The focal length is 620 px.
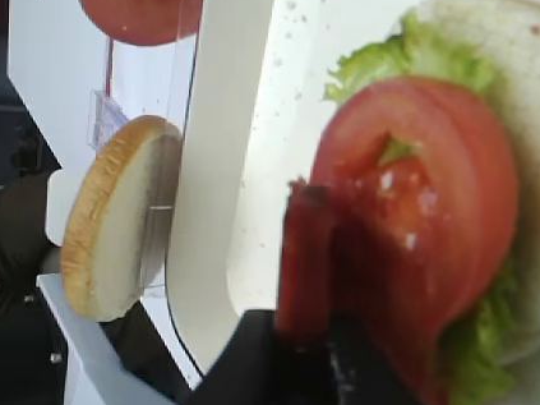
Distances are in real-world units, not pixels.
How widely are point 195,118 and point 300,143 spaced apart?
4.7 centimetres

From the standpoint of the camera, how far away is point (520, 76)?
12.1 centimetres

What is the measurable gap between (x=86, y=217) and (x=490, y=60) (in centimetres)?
15.1

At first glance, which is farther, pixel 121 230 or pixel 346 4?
pixel 121 230

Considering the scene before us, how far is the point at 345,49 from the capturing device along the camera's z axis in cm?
19.5

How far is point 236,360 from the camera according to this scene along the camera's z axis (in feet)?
0.32

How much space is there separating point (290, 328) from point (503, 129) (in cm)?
5.4

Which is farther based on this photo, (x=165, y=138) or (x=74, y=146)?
(x=74, y=146)

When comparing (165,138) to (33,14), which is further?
(33,14)

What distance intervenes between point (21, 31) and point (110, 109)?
31.6cm

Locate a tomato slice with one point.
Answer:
[453, 180]

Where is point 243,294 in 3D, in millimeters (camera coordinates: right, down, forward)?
(-11, 38, 262)

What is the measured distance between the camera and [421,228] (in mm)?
118

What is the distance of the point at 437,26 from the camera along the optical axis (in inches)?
5.47

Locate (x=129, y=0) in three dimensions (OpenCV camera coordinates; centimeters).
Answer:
(-5.3, -7.6, 23.8)

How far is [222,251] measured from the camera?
0.27m

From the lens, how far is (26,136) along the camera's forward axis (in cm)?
351.3

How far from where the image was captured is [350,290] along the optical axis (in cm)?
13.2
